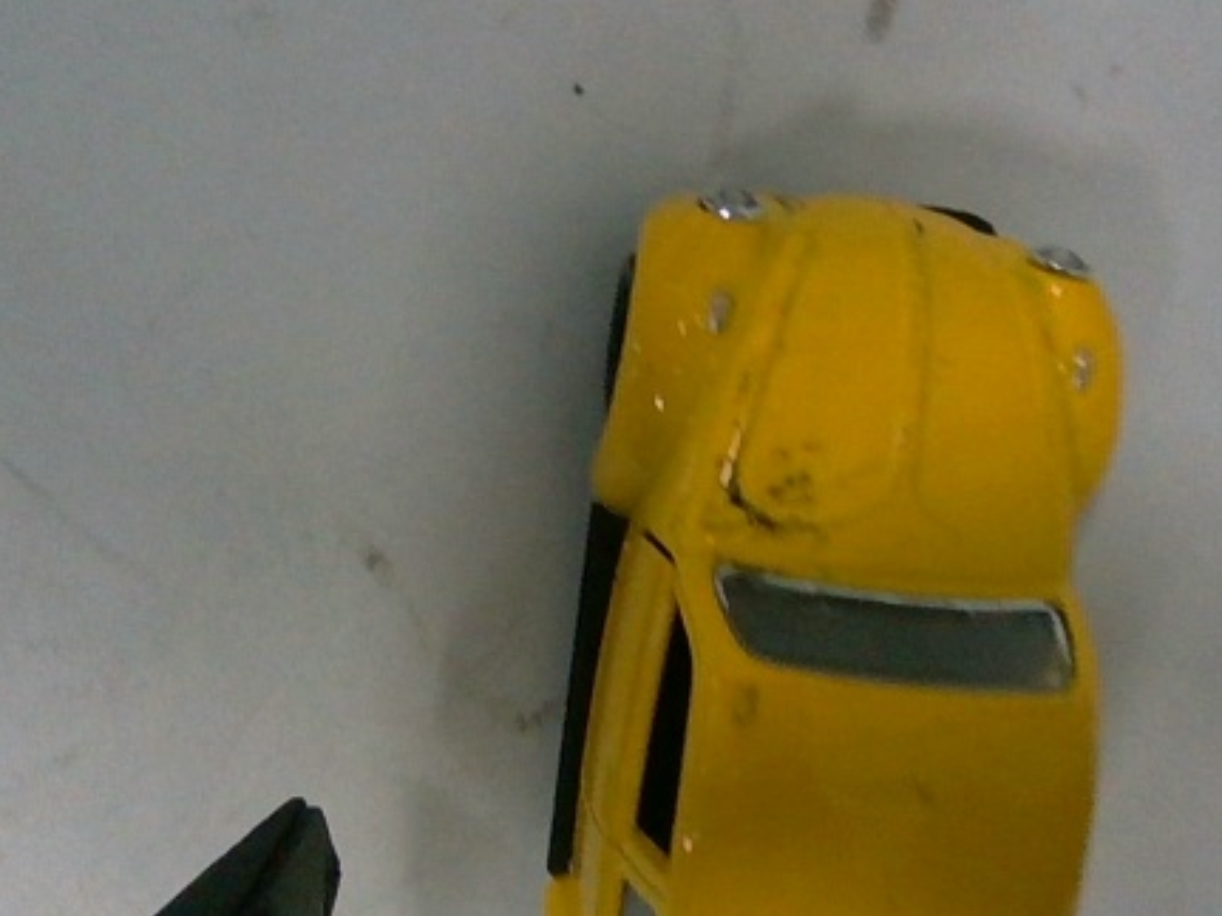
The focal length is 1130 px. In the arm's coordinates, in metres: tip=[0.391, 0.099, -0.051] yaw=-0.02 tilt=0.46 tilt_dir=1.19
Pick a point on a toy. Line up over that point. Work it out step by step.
Toy: at (820, 818)
Where the gripper would land: (735, 808)
Offset right in the image ≈ 0.000 m
Offset up in the image ≈ 0.006 m
Image right, in the arm's axes = (cos(yaw), sin(yaw)) = (cos(-0.02), sin(-0.02)) = (1.000, -0.020)
Image up, in the arm's axes = (-sin(yaw), cos(yaw)) = (0.020, 1.000)
Move = offset right * image right + offset up * image up = 0.000 * (1.000, -0.020) + 0.006 * (0.020, 1.000) = (0.000, 0.006) m
Target = tip + move = (0.391, 0.099) + (0.000, 0.006) = (0.391, 0.105) m
Distance to move = sqrt(0.000^2 + 0.006^2) = 0.006 m
Lined up already (within 0.02 m)? 0.006 < 0.02, so yes
